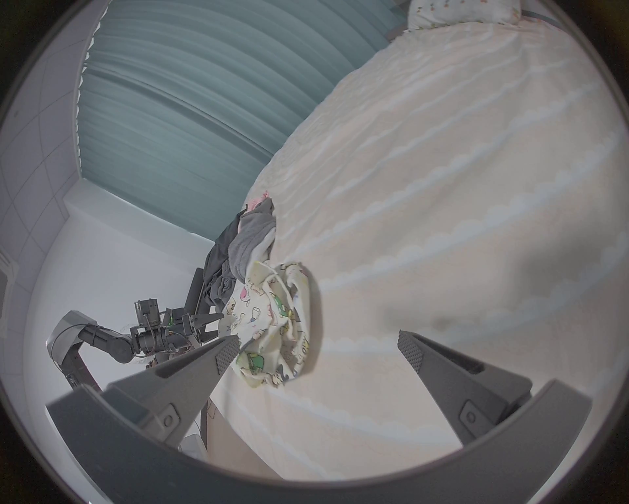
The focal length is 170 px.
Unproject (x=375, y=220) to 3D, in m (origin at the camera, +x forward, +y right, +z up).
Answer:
(0.198, 0.075, 0.039)

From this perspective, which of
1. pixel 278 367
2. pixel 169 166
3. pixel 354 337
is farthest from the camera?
pixel 169 166

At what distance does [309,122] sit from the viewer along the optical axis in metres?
0.789

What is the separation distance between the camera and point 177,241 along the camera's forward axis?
6.402ft

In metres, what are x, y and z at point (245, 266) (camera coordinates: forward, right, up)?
(0.381, -0.162, -0.033)

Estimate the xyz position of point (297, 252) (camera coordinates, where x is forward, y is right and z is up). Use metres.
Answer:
(0.310, -0.031, 0.000)

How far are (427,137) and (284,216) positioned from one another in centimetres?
36.0

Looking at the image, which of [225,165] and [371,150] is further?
[225,165]

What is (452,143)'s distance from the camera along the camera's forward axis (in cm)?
14.2

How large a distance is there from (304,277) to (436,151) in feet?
0.779

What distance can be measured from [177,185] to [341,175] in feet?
6.708

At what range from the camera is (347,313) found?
17.9 centimetres

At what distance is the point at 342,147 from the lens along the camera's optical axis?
0.339m

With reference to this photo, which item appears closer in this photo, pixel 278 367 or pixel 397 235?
pixel 397 235

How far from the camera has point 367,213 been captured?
212mm

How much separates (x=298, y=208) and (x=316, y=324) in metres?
0.273

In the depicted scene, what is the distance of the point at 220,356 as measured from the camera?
68 millimetres

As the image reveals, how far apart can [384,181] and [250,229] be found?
350 millimetres

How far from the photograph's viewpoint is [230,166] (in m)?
1.405

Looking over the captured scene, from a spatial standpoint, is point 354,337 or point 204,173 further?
point 204,173

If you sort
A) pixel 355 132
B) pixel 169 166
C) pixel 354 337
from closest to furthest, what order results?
pixel 354 337
pixel 355 132
pixel 169 166

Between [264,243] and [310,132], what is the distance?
0.579 meters

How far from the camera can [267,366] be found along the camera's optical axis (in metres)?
0.205
